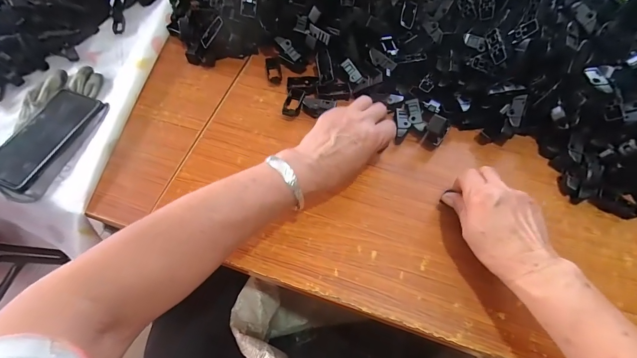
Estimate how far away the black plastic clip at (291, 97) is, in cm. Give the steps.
Edges: (298, 88), (288, 116)
Actual size ≈ 4.4 cm
Apparent size = sqrt((298 - 288)^2 + (116 - 88)^2) = 30 px
Focal length ≈ 320 px
Distance = focal length * actual size / apparent size = 320 * 4.4 / 30 = 46.9 cm
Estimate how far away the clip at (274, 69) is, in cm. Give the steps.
Edges: (271, 56), (275, 84)
Actual size ≈ 4.4 cm
Apparent size = sqrt((275 - 271)^2 + (84 - 56)^2) = 28 px
Distance = focal length * actual size / apparent size = 320 * 4.4 / 28 = 50.3 cm
